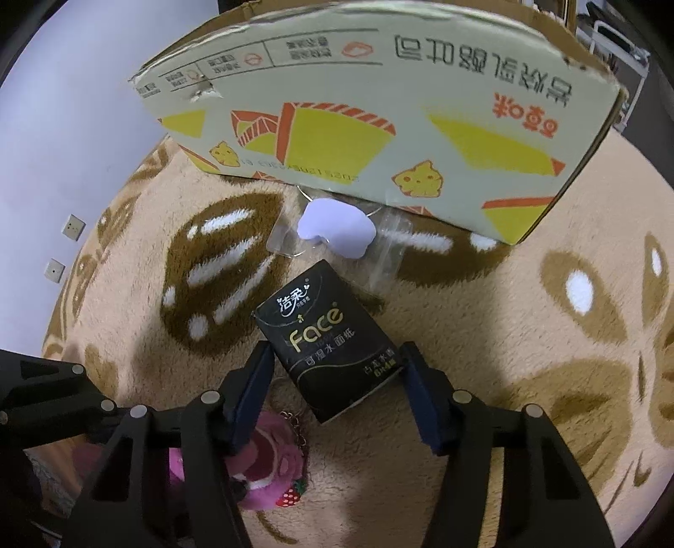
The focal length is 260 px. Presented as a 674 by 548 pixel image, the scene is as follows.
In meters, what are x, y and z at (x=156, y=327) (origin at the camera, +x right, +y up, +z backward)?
(-0.135, -0.036, -0.159)

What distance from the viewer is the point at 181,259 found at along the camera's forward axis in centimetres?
17.2

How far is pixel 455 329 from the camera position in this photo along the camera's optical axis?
12.0cm

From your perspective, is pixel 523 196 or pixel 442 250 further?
pixel 442 250

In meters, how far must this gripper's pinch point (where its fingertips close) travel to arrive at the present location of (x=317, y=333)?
0.022

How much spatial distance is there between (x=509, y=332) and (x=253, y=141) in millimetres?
174

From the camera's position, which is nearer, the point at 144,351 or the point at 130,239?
the point at 144,351

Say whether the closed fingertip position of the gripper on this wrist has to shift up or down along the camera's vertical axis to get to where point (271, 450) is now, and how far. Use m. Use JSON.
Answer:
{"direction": "down", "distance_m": 0.036}

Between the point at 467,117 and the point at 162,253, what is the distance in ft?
0.728

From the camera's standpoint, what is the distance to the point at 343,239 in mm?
136

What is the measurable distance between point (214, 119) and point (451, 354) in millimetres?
179

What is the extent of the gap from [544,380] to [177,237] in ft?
0.880

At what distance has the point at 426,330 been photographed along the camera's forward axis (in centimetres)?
12.3

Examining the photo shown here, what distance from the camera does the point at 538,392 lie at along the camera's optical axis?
0.097 meters

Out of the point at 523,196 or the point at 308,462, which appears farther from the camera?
the point at 308,462

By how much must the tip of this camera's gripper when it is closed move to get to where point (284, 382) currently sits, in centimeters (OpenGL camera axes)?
(-2.8, -1.8, 0.0)

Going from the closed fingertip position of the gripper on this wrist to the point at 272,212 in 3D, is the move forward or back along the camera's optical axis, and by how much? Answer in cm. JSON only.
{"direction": "forward", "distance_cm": 3.6}

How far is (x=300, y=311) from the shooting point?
119 millimetres

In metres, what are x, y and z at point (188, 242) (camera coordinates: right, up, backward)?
(-0.112, 0.028, -0.174)

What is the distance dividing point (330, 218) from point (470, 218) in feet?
0.249

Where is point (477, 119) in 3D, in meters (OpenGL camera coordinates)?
(0.048, 0.055, -0.067)

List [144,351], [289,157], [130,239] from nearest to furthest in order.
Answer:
[289,157], [144,351], [130,239]

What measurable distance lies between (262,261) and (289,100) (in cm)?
9.7

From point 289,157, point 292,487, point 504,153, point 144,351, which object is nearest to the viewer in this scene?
point 504,153

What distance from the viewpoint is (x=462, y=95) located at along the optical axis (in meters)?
0.061

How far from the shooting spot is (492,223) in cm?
11.5

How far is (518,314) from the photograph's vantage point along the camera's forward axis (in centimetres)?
11.4
